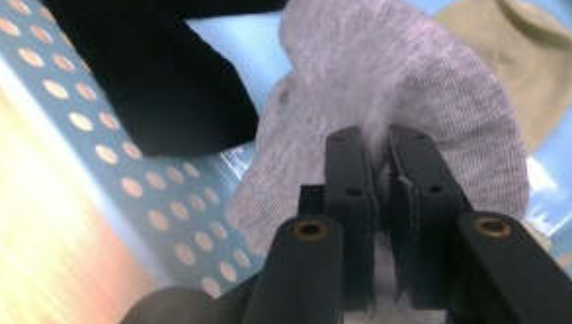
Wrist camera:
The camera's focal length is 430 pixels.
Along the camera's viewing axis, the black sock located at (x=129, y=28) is 19.9 cm out.
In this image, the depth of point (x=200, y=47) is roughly 20.9 cm.
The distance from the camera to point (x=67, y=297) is 24.8 cm.
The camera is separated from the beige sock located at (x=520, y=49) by 18.4 cm.
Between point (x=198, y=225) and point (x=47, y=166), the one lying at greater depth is point (x=47, y=166).
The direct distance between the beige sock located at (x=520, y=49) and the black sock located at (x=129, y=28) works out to 18.1 cm.
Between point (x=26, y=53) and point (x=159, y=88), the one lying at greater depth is point (x=159, y=88).
